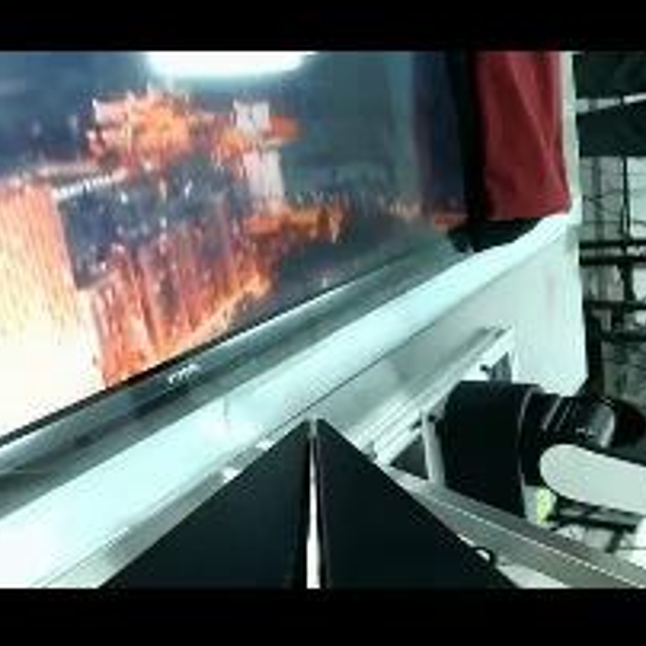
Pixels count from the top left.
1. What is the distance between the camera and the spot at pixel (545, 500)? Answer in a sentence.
The range from the camera to the spot at pixel (545, 500) is 72.4 centimeters.
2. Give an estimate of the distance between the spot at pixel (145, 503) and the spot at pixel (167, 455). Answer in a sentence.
The real-world distance between the spot at pixel (145, 503) and the spot at pixel (167, 455) is approximately 2.9 centimeters.
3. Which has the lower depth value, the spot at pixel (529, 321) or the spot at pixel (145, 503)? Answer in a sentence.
Measured from the camera, the closer of the spot at pixel (529, 321) and the spot at pixel (145, 503) is the spot at pixel (145, 503).
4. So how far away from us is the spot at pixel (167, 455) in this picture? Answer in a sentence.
Measured from the camera, the spot at pixel (167, 455) is 42.0 centimeters away.
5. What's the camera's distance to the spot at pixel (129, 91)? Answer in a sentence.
The depth at the spot at pixel (129, 91) is 39.4 centimeters.
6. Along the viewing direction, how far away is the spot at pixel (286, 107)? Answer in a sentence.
In camera coordinates, the spot at pixel (286, 107) has a depth of 51.1 centimeters.
